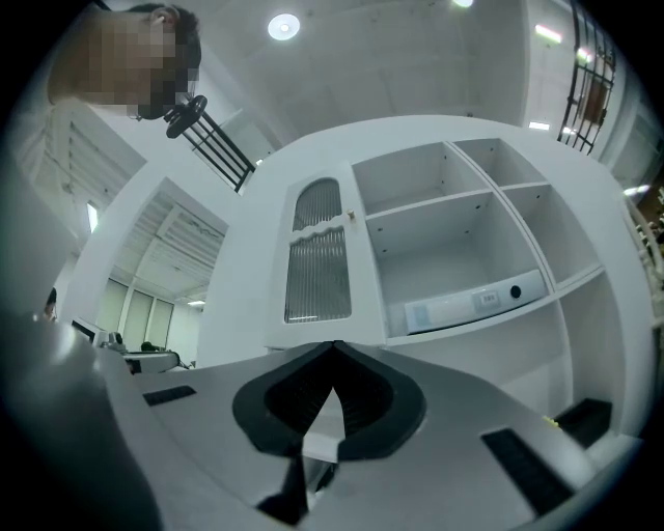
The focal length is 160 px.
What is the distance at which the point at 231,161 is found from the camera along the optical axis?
173.7 centimetres

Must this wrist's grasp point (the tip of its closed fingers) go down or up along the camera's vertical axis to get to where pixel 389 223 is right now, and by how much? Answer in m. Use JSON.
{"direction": "up", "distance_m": 0.175}

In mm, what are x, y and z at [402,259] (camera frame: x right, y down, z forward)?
(266, -21, 571)

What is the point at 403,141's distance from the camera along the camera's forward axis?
93.5 cm

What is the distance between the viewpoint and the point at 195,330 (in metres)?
4.565

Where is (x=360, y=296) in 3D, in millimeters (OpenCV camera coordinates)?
(59, 65, 322)

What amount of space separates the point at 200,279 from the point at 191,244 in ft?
5.196

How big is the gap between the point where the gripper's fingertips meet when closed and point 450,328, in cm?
27.4

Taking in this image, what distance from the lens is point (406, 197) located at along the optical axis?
2.261 feet

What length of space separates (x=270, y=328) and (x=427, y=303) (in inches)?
14.80

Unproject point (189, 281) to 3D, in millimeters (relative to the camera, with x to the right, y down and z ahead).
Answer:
(-3585, 407, 3122)

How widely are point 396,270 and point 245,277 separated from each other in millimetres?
885

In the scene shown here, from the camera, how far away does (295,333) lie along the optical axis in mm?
346

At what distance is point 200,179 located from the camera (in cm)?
112.1

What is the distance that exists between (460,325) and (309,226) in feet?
1.496

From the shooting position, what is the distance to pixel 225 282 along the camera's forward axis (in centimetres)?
101.3

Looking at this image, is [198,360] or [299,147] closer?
[198,360]

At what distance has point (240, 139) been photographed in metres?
3.117

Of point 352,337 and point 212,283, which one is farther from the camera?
point 212,283

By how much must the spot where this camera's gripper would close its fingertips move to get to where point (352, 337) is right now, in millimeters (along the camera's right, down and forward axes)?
(46, 90, 187)

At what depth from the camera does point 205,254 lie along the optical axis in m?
2.180

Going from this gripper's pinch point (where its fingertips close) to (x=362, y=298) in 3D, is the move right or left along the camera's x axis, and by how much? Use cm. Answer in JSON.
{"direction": "right", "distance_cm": 7.0}

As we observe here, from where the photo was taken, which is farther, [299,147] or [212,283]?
[299,147]

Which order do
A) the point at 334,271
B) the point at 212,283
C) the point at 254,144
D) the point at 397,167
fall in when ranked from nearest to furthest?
the point at 334,271 < the point at 397,167 < the point at 212,283 < the point at 254,144

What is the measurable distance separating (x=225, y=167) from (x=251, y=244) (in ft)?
5.287

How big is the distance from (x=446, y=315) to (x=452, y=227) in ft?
1.133

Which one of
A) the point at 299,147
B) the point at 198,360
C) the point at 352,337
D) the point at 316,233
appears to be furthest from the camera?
the point at 299,147
